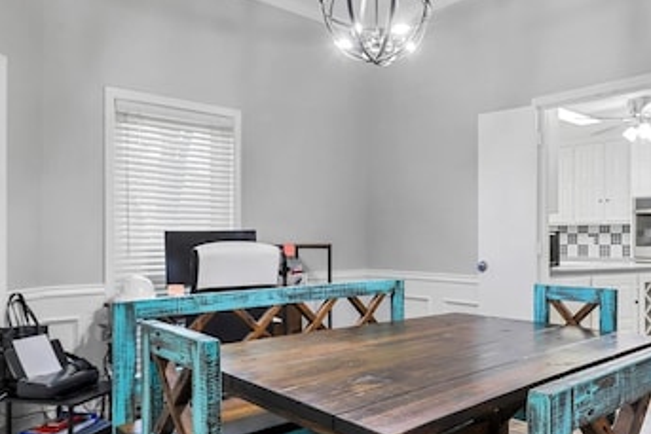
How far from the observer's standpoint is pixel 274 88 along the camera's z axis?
180 inches

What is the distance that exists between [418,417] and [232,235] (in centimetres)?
279

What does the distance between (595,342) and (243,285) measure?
1.63 meters

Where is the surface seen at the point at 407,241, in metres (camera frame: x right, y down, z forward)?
(0.72, 0.22, 4.75)

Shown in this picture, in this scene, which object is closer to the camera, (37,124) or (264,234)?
(37,124)

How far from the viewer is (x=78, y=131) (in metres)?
3.68

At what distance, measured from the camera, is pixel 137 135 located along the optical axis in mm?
3959

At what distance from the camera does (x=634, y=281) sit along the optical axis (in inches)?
182

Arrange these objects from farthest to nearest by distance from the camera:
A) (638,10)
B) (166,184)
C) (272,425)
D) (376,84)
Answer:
1. (376,84)
2. (166,184)
3. (638,10)
4. (272,425)

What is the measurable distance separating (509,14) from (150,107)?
2.64 m

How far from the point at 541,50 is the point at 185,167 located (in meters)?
2.67

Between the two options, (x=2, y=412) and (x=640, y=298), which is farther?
(x=640, y=298)

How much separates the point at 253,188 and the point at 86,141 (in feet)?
3.99

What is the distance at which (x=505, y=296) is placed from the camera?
3825 millimetres

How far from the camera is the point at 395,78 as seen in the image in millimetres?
4857

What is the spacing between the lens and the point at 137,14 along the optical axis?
394 centimetres

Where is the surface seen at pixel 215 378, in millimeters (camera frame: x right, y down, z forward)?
(-251, 381, 1337)

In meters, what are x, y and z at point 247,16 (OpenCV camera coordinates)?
(-0.58, -1.56, 4.45)

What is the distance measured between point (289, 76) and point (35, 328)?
2611 mm

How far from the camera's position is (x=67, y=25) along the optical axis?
365 centimetres

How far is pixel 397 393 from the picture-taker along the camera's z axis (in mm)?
1413

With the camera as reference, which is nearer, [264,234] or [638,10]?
[638,10]

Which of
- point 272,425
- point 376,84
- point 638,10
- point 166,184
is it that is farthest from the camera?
point 376,84
